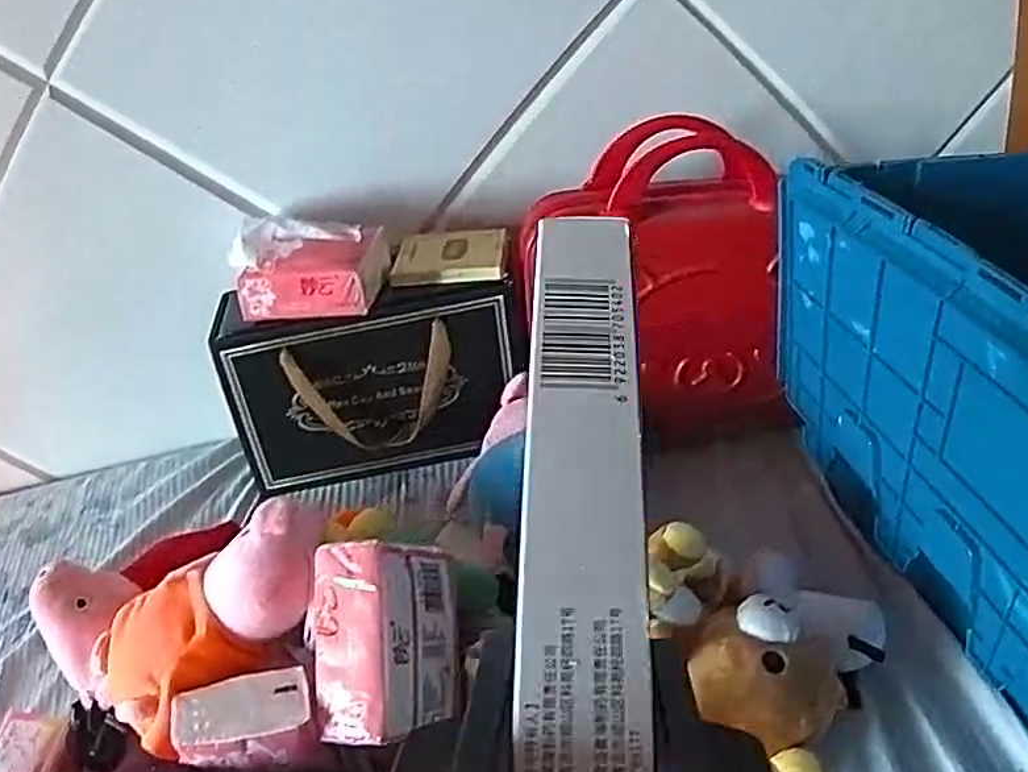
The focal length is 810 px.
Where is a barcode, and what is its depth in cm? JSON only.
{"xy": [579, 308], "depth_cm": 13.8}
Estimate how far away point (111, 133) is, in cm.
64.8
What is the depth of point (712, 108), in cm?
79.5
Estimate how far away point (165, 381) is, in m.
0.814
